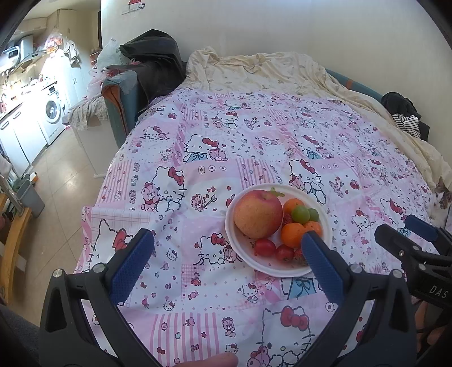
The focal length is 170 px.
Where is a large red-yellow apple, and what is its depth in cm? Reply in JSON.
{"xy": [258, 214], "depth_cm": 24.7}
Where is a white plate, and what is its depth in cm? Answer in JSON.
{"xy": [234, 234], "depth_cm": 27.3}
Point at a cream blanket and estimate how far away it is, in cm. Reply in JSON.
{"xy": [268, 71], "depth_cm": 118.6}
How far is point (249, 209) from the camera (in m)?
0.25
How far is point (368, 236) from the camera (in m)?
0.26
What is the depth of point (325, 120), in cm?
63.9
